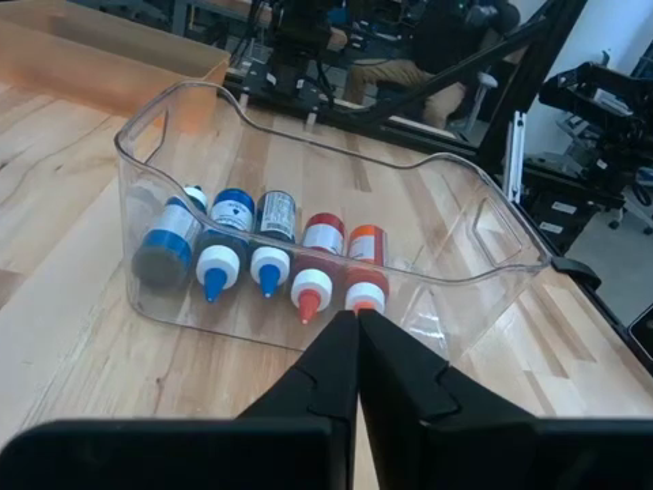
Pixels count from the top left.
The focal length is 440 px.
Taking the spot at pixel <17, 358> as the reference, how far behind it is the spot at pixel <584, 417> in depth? Approximately 3.8 in.
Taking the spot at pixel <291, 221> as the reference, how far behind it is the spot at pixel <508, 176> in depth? Approximately 13.9 in.
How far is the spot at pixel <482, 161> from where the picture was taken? Roughly 30.4 in.
